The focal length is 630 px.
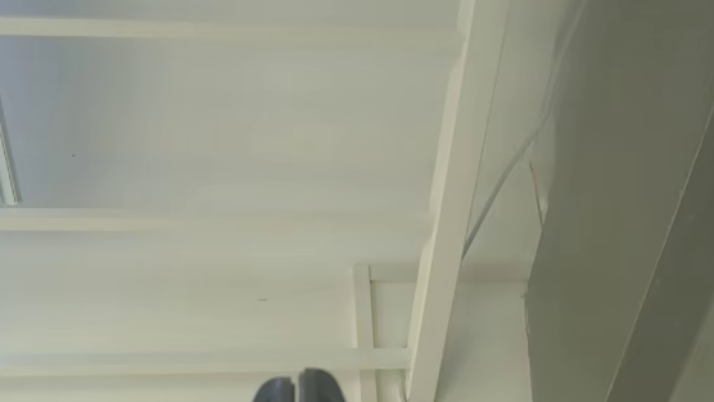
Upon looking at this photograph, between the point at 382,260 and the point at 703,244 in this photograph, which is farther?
the point at 382,260

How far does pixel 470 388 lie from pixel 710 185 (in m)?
0.406

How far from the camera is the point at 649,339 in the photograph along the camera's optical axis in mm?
669

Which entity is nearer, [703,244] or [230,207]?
[703,244]

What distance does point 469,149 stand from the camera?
2.313 feet

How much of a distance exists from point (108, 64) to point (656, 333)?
727 mm

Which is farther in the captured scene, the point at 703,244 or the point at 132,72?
the point at 132,72

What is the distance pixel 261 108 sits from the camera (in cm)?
88.4

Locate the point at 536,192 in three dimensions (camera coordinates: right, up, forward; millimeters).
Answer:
(247, 10, 913)

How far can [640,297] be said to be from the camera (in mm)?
660

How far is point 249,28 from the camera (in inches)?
24.98

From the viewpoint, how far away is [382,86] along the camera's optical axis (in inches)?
35.53

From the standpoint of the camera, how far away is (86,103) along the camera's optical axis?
0.836 meters

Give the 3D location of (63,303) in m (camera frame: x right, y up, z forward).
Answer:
(-0.406, -0.140, 0.816)

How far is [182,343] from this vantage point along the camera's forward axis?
0.823 metres

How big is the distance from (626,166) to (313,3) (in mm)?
430

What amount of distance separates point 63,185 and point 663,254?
29.89 inches

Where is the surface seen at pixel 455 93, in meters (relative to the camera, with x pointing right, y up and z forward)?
(0.099, 0.110, 0.684)

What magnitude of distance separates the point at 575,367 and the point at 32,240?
0.743 meters

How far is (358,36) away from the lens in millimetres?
652

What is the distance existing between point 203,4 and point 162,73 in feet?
0.342
